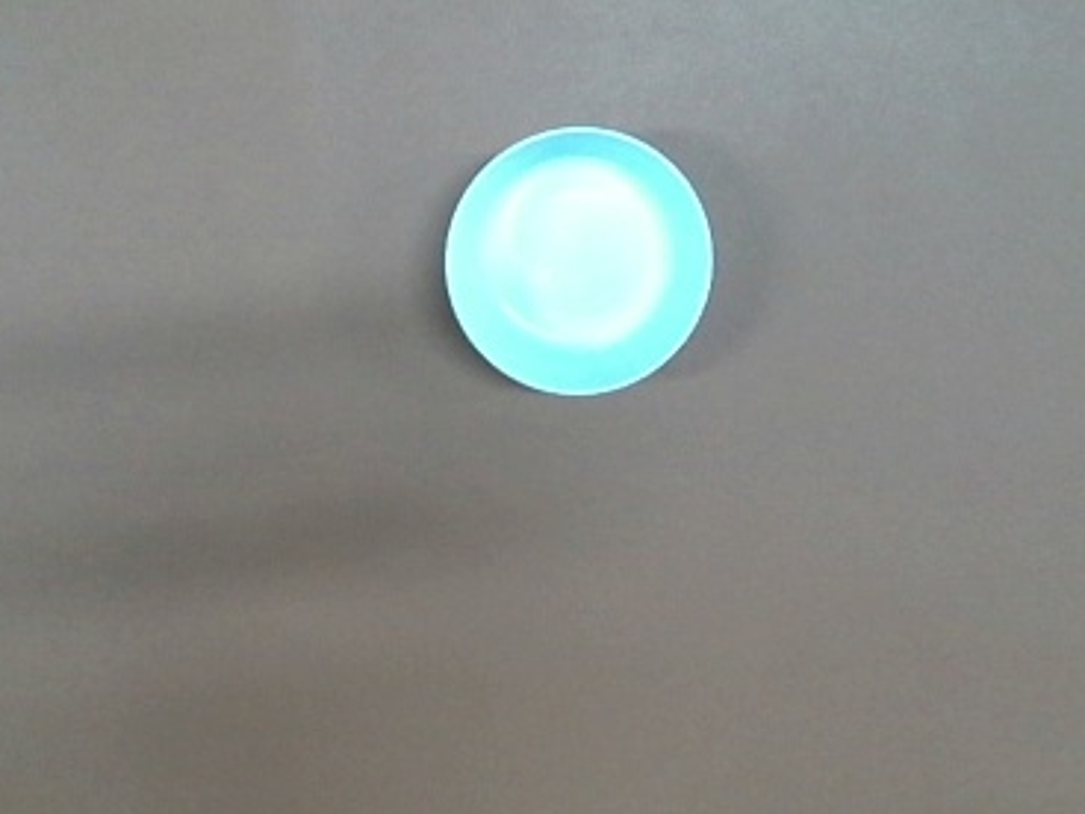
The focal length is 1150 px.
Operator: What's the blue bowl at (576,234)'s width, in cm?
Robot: About 12.5cm
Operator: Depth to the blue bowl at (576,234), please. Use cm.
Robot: About 54.7cm
